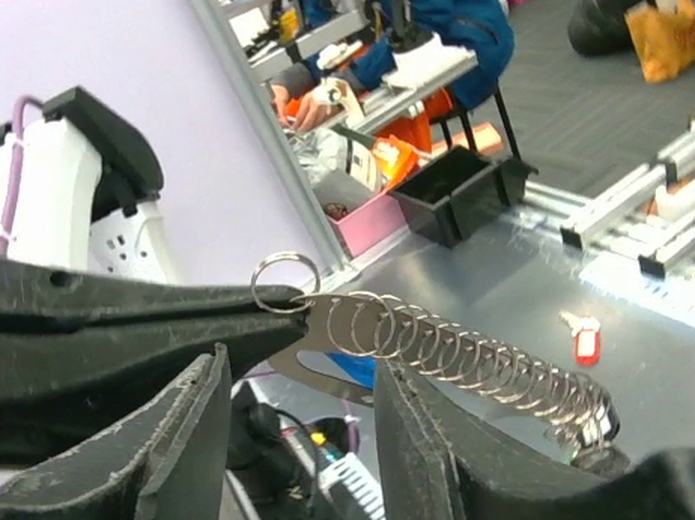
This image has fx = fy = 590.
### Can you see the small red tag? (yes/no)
yes

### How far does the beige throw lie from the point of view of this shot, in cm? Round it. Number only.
not in the image

